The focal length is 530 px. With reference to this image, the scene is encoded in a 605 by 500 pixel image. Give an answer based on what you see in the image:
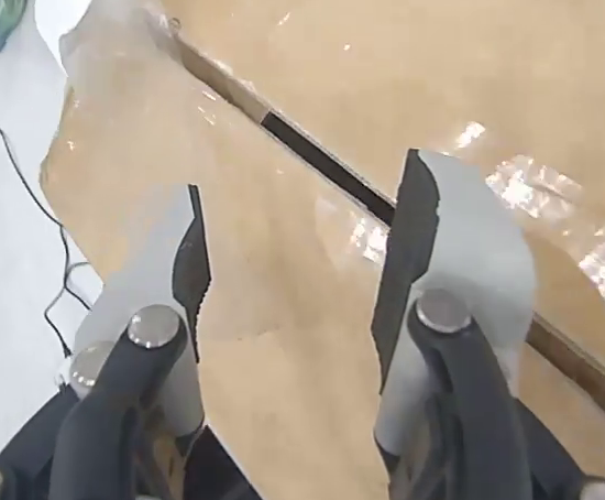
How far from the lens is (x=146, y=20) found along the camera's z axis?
233 mm

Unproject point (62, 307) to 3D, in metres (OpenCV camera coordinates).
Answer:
(-0.687, 0.163, 1.518)

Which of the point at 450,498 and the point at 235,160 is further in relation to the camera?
the point at 235,160

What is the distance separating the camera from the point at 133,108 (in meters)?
0.242

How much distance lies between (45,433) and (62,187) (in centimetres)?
23.3

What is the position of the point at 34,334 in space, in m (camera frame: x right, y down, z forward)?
(-0.797, 0.248, 1.584)

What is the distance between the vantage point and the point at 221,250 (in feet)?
0.693

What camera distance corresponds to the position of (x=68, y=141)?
27.8 cm

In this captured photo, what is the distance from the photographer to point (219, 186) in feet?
0.691

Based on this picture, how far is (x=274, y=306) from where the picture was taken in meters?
0.197

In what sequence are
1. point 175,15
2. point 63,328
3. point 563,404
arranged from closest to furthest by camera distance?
point 563,404, point 175,15, point 63,328

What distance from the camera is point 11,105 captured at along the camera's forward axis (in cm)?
170.9

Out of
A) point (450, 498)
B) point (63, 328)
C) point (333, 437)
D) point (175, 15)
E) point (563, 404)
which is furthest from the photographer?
point (63, 328)

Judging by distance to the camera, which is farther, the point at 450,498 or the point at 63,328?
the point at 63,328

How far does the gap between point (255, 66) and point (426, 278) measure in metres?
0.141

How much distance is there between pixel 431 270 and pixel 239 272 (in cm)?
12.6

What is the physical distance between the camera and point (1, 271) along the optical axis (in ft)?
5.549

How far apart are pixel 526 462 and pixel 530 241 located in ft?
0.287

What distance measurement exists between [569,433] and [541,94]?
0.092 m

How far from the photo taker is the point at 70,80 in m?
0.267

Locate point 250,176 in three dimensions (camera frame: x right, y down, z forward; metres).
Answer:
(-0.021, -0.028, 0.202)

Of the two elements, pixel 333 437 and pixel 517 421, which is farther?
pixel 333 437

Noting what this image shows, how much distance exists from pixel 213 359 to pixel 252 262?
0.044 meters
